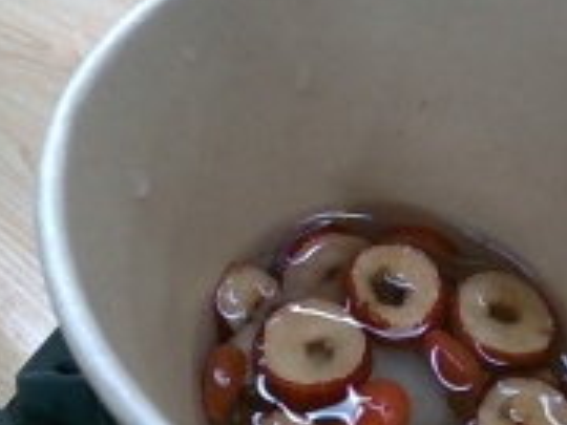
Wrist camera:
Comparing point column 70, row 395 and point column 58, row 51, the smaller distance from the camera belongs to point column 70, row 395.
Seen from the camera, point column 14, row 64 lies at a depth of 314 mm.
In this image, the depth of point column 45, row 121 is roughly 291 mm.
Along the camera's viewing axis, point column 11, row 369 is 217 mm out.
